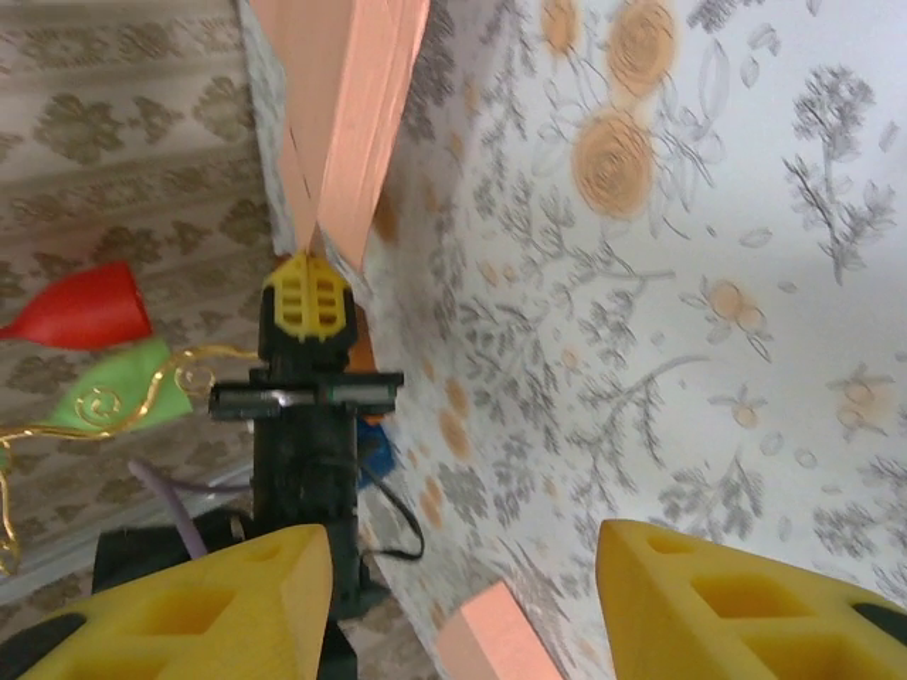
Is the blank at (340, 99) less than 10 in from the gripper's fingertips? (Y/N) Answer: Y
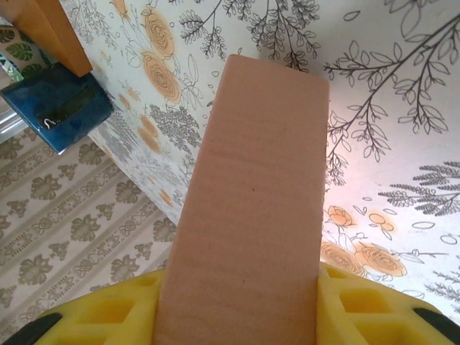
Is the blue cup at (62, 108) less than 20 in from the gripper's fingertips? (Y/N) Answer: Y
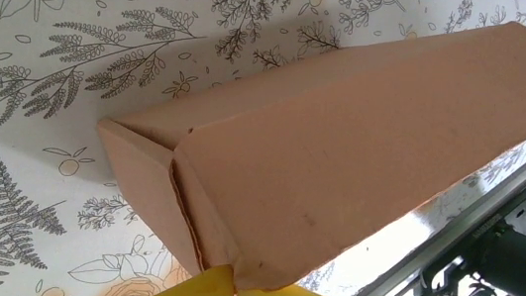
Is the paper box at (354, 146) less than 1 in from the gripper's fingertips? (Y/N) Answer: N
